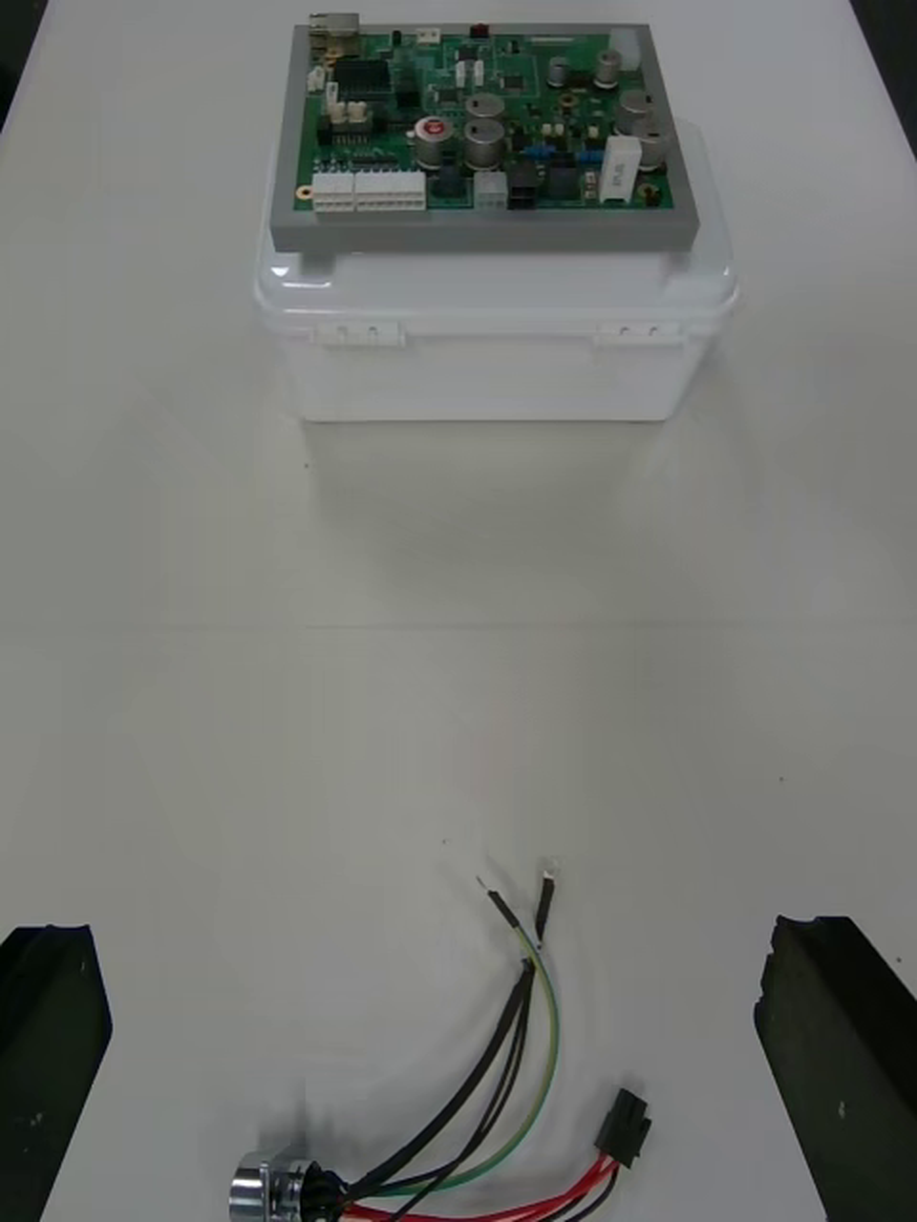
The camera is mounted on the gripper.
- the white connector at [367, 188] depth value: 33 centimeters
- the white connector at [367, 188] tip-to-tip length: 3 centimeters
